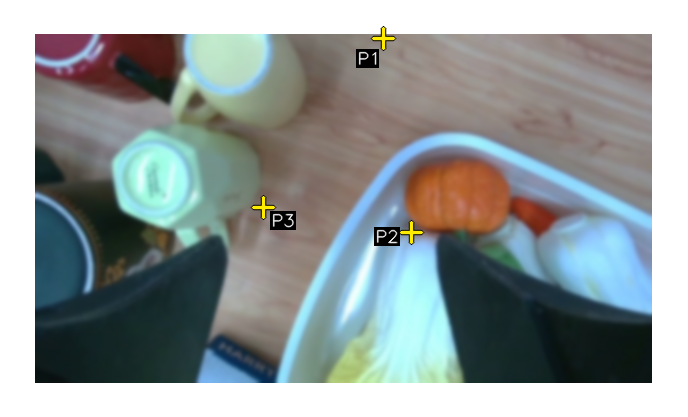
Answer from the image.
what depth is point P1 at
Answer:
31.7 cm.
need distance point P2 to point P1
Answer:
17.5 cm.
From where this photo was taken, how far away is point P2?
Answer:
29.3 cm.
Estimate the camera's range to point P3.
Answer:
33.5 cm.
